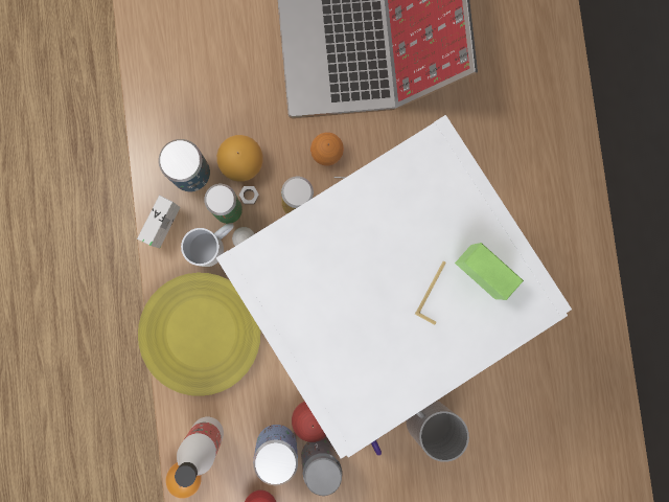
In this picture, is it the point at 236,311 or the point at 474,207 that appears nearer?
the point at 474,207

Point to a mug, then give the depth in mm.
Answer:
(439, 432), 1052 mm

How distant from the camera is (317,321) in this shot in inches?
24.76

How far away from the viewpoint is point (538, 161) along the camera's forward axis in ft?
3.617

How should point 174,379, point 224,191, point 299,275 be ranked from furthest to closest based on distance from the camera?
point 174,379, point 224,191, point 299,275

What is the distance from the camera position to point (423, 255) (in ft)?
2.112

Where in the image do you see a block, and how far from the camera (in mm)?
[489,271], 612 mm

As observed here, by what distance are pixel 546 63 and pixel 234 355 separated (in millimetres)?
811

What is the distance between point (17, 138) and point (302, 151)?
3.693 ft

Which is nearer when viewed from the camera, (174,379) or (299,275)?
(299,275)

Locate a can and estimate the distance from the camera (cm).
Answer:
[276, 455], 92.0 cm

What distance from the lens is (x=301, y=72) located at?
1060 mm

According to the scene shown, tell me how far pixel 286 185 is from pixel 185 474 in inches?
18.33

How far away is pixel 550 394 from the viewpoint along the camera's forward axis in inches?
42.46

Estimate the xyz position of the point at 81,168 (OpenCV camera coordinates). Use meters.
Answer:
(-0.788, -0.255, 1.696)

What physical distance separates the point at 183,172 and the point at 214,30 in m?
0.316

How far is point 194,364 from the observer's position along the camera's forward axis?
1019 mm

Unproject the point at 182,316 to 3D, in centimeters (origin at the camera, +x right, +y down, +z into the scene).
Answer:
(-28.1, 12.1, 102.2)

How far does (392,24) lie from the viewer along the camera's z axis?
3.499 ft

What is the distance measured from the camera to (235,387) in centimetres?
102.7
